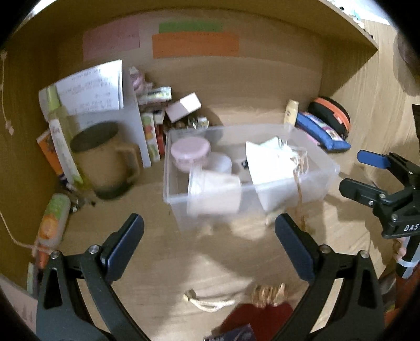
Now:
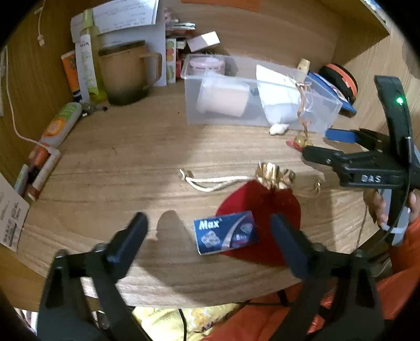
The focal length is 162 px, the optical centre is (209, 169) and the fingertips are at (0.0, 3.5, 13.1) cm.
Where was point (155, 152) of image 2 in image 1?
[154, 269]
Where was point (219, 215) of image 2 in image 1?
[223, 332]
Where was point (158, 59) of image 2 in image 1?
[135, 153]
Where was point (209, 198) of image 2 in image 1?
[214, 313]
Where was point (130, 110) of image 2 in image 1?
[119, 207]
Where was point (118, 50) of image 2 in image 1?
[91, 145]
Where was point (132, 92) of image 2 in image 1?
[117, 186]
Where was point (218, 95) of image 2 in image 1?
[208, 202]
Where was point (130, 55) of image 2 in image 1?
[104, 151]
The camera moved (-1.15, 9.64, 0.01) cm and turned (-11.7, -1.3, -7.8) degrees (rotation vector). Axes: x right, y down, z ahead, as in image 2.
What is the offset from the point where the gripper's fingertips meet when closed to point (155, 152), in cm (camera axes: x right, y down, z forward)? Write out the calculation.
In image 1: (154, 269)
Lens distortion: too large to triangulate
Depth by eye ≈ 18.1 cm
Right of the camera ≈ -6.4 cm
Down from the camera ≈ -2.1 cm
From the fingertips = (right, down, depth) - fingertips = (-6.4, -2.1, 18.1) - (0.0, 3.5, 13.1) = (-6.4, -5.6, 5.0) cm
If I closed now, would that point be between the fingertips? no
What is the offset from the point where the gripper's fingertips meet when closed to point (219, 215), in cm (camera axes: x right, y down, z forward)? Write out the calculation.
In image 1: (223, 332)
Lens distortion: too large to triangulate
Depth by eye ≈ 12.8 cm
Right of the camera = (x - centre x) * depth / focal length = (219 - 209) * 12.8 / 162 = 0.8 cm
Down from the camera = (y - centre y) * depth / focal length = (215 - 169) * 12.8 / 162 = 3.6 cm
From the fingertips = (right, down, depth) - fingertips = (0.8, 3.6, 12.8) - (0.0, 3.5, 13.1) = (0.8, 0.1, -0.3) cm
If I closed now, would that point be between the fingertips? yes
